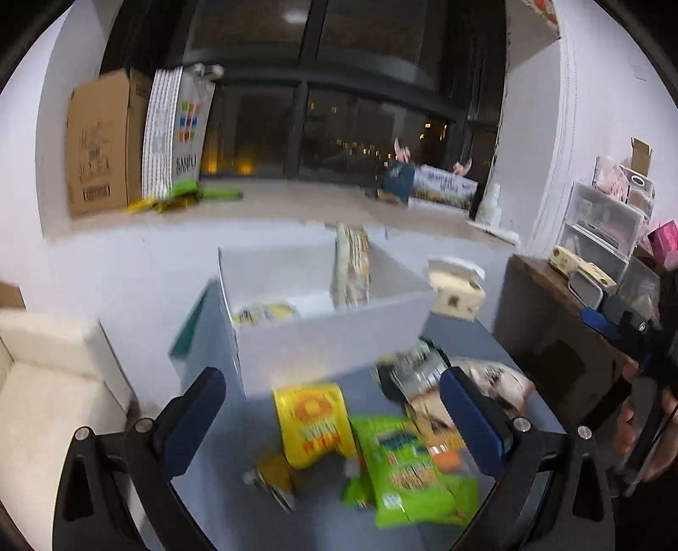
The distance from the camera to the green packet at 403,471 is 8 inches.
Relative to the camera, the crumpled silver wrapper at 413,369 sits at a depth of 12 inches.
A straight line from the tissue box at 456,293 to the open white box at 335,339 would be 12 inches long.
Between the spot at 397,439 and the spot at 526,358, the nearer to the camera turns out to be the spot at 397,439.
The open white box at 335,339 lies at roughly 12 inches from the camera.
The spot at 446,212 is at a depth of 35 inches.
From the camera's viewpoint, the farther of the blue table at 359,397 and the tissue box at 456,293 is the tissue box.
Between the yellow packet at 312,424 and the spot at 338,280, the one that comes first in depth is the yellow packet at 312,424.
